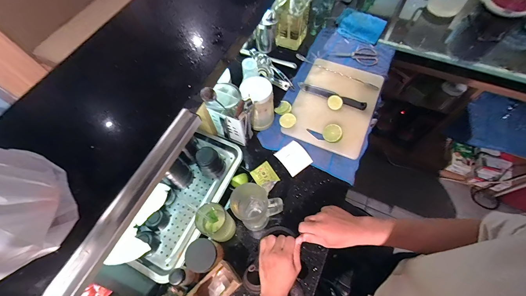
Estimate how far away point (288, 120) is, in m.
0.75
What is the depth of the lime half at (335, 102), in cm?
78.2
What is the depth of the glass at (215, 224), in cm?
57.1
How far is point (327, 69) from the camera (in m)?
0.85
